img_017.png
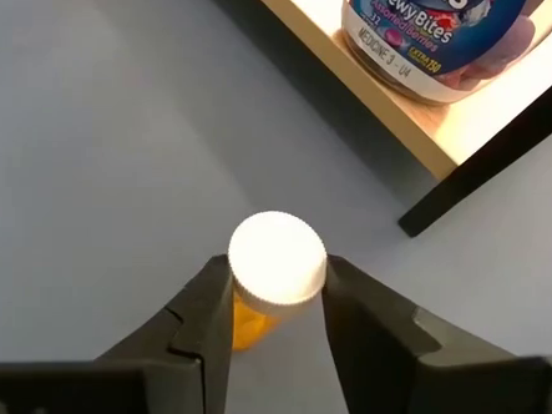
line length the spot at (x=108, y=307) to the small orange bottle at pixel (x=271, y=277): 76 mm
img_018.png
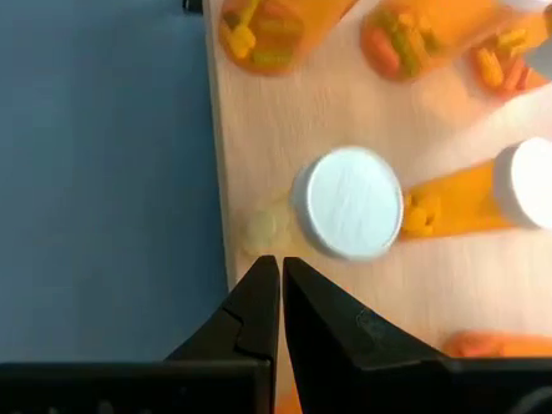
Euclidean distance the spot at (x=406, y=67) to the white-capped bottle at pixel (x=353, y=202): 107 mm
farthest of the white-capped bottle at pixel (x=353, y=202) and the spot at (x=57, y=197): the spot at (x=57, y=197)
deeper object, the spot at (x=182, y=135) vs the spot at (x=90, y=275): the spot at (x=182, y=135)
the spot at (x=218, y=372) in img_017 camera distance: 73 mm
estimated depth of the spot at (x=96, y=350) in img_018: 163 mm
